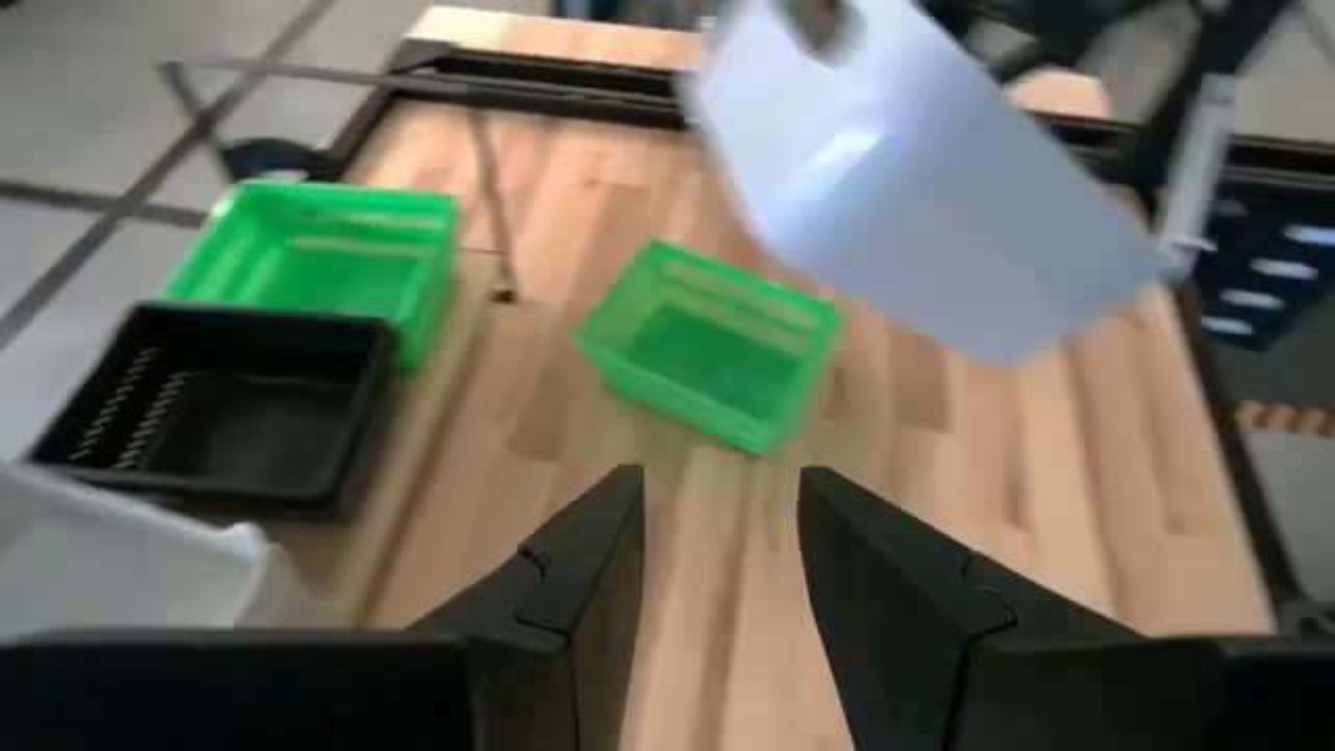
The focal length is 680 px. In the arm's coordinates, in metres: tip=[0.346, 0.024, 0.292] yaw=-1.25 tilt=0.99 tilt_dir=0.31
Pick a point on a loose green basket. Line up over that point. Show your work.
Loose green basket: pixel (710, 341)
Spot straight below the gripper: below the picture
Offset right in the picture ≈ 0.019 m
Offset up in the picture ≈ 0.282 m
Picture right, in the arm's axes = (cos(yaw), sin(yaw)) = (cos(-1.25), sin(-1.25)) = (0.315, -0.949)
Picture up, in the arm's axes = (-sin(yaw), cos(yaw)) = (0.949, 0.315)
Move = offset right * picture right + offset up * picture up = 0.019 * (0.315, -0.949) + 0.282 * (0.949, 0.315) = (0.274, 0.071) m
Target = tip + move = (0.346, 0.024) + (0.274, 0.071) = (0.620, 0.095) m
Distance to move = sqrt(0.274^2 + 0.071^2) = 0.283 m
Lined up already (within 0.02 m)? 0.283 >= 0.02, so no
